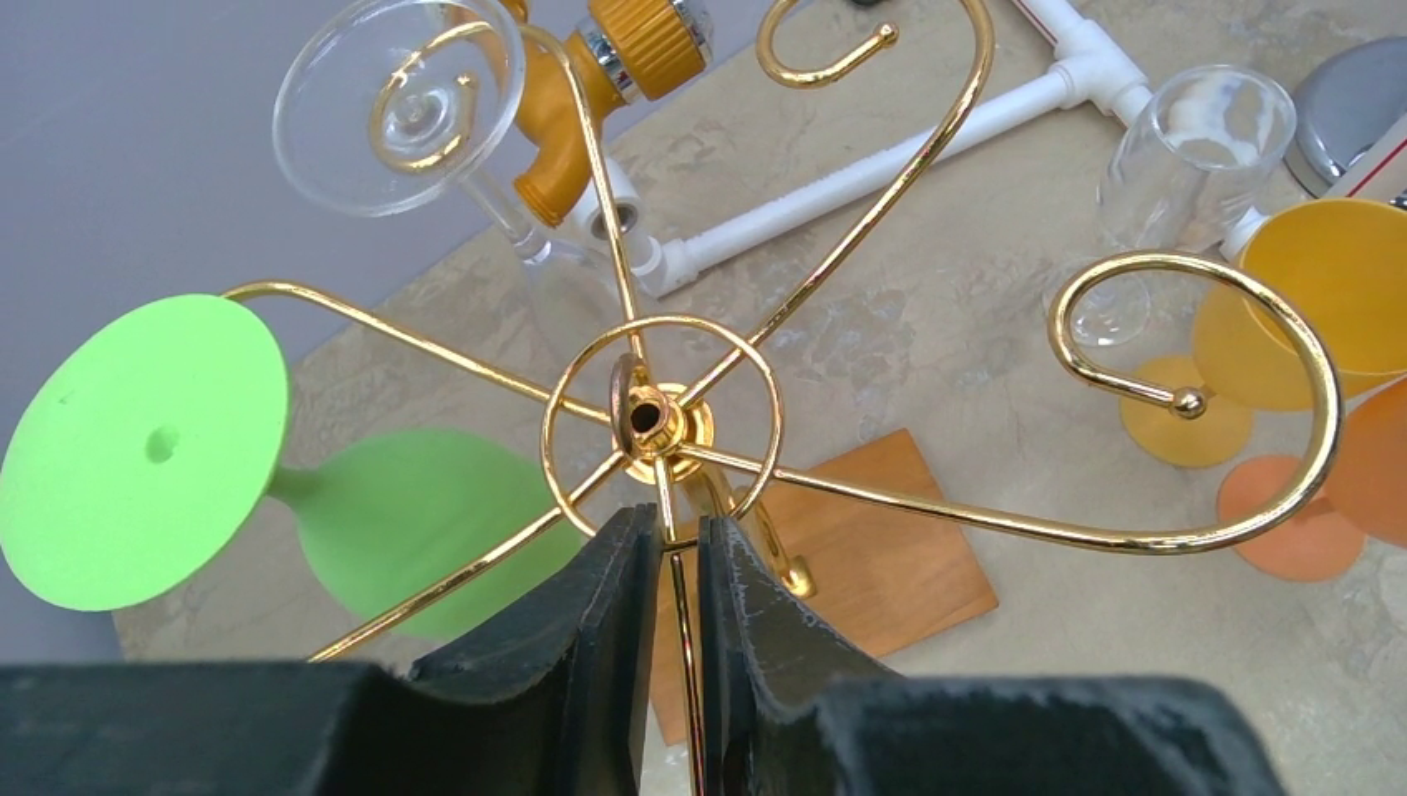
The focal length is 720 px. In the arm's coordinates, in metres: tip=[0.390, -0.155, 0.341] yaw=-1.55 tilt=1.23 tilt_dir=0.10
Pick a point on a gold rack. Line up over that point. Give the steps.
Gold rack: at (657, 418)
Spot straight below the gripper: (803, 631)
Offset right in the image ≈ -0.005 m
Offset up in the image ≈ 0.022 m
Image right, in the arm's axes = (cos(yaw), sin(yaw)) = (cos(-1.55), sin(-1.55)) = (0.021, -1.000)
Image up, in the arm's axes = (-sin(yaw), cos(yaw)) = (1.000, 0.021)
Move = offset right * image right + offset up * image up = -0.005 * (0.021, -1.000) + 0.022 * (1.000, 0.021) = (0.022, 0.005) m
New position = tip + move = (0.390, -0.155) + (0.022, 0.005) = (0.412, -0.150) m
Length of the move = sqrt(0.022^2 + 0.005^2) = 0.023 m
Lined up before moving (within 0.02 m)? 0.023 >= 0.02, so no
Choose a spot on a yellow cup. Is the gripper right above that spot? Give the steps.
Yellow cup: at (1326, 252)
Spot straight below the gripper: (803, 631)
Offset right in the image ≈ 0.257 m
Offset up in the image ≈ 0.153 m
Image right, in the arm's axes = (cos(yaw), sin(yaw)) = (cos(-1.55), sin(-1.55)) = (0.021, -1.000)
Image up, in the arm's axes = (-sin(yaw), cos(yaw)) = (1.000, 0.021)
Move = offset right * image right + offset up * image up = 0.257 * (0.021, -1.000) + 0.153 * (1.000, 0.021) = (0.158, -0.254) m
New position = tip + move = (0.390, -0.155) + (0.158, -0.254) = (0.548, -0.409) m
Length of the move = sqrt(0.158^2 + (-0.254)^2) = 0.299 m
Lined up (within 0.02 m)? 0.299 >= 0.02, so no
